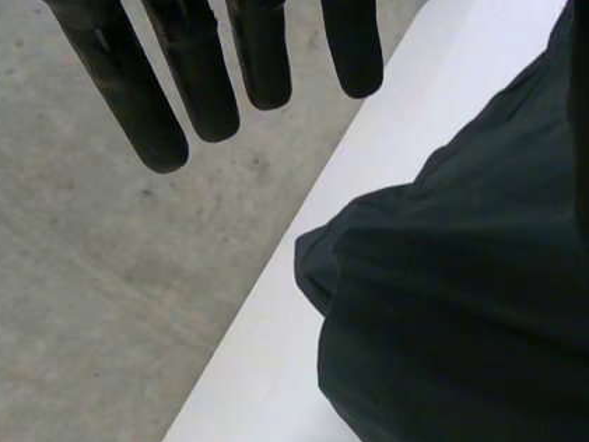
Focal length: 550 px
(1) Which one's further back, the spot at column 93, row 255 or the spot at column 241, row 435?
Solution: The spot at column 93, row 255 is more distant.
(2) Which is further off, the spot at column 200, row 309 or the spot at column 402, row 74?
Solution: The more distant is the spot at column 402, row 74.
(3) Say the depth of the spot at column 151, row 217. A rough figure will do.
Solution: I'd estimate 586mm.
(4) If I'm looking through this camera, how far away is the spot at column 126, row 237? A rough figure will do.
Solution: 569mm, roughly.
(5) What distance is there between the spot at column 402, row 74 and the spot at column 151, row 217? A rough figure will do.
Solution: They're about 363mm apart.
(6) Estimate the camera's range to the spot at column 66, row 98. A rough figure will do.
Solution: Close to 571mm.
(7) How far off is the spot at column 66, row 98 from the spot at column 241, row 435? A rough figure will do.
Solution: Looks like 373mm.
